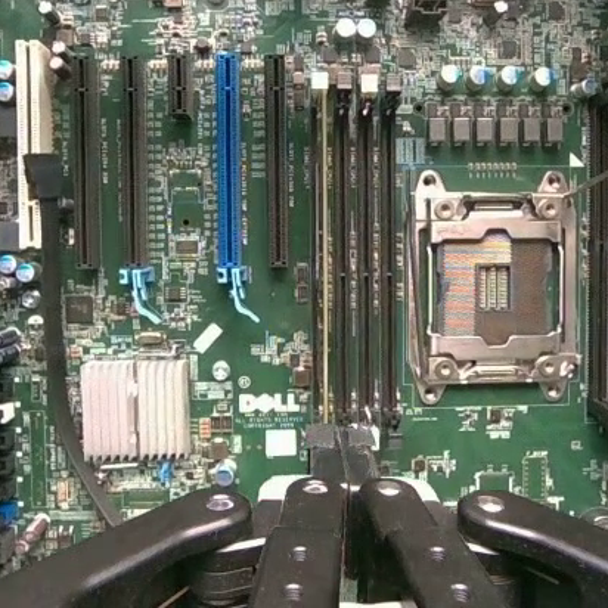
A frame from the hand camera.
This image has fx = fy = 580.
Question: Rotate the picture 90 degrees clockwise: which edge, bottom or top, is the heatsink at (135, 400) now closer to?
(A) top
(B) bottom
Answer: A

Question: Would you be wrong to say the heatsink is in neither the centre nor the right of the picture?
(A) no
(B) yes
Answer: A

